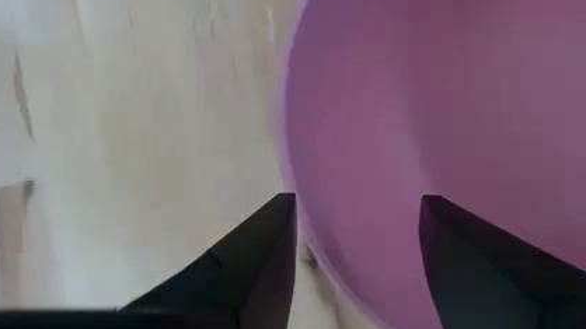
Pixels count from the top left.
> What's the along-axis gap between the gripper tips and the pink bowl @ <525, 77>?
Roughly 7.1 cm.
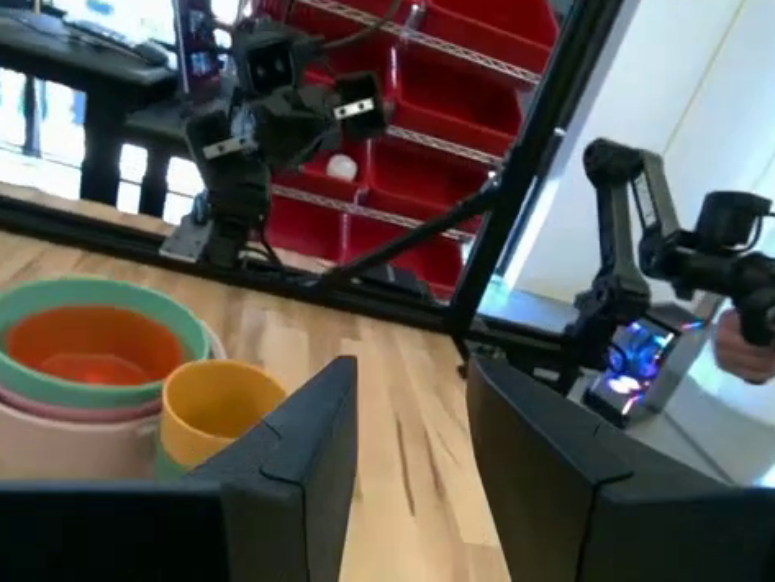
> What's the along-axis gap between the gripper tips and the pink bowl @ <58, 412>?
Roughly 18.6 cm.
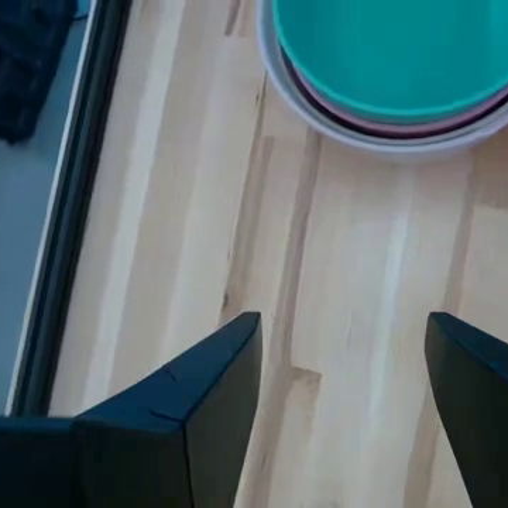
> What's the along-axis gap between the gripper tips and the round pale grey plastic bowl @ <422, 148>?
Roughly 15.6 cm.
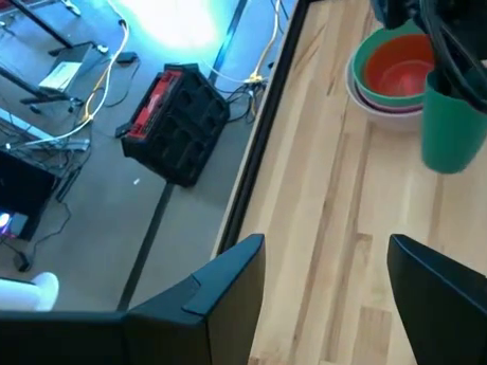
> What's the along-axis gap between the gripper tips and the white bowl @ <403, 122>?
Roughly 38.6 cm.
